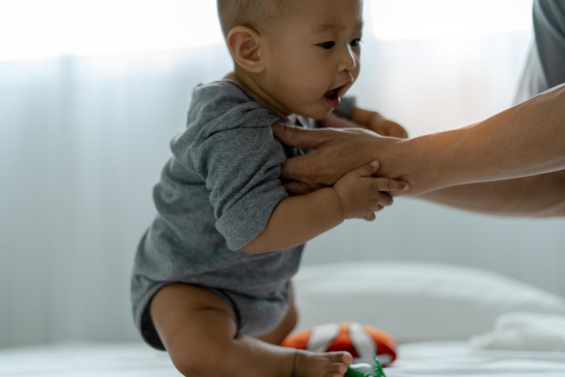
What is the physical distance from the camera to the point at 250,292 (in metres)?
0.92

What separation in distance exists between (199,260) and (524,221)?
1.42 meters

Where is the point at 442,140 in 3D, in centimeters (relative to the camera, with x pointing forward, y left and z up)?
(74, -22, 7)

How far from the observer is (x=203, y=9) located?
1765 millimetres

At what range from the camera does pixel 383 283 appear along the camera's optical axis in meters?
1.41

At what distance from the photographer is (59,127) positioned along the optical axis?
1.87 metres

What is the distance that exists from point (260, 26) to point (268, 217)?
0.91 ft

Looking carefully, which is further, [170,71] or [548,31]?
[170,71]

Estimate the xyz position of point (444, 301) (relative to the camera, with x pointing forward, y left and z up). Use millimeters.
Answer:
(1327, -401, -279)

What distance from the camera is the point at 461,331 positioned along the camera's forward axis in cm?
128

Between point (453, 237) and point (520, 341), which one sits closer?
point (520, 341)

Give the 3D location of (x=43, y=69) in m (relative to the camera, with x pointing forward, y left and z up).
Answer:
(1.85, 0.82, 0.41)

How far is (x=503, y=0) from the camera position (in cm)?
179

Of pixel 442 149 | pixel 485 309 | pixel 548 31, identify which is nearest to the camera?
pixel 442 149

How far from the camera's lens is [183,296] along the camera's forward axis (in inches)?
33.6

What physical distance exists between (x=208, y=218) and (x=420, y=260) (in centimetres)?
126

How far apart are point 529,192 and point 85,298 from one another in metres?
1.48

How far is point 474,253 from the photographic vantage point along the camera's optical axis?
1900mm

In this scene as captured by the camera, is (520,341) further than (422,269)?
No

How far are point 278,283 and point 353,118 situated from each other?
0.35m

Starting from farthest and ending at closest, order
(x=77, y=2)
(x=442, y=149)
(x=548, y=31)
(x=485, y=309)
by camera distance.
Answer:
(x=77, y=2), (x=485, y=309), (x=548, y=31), (x=442, y=149)

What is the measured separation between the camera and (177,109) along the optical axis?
1874 millimetres

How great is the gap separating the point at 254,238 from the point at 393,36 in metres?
1.34
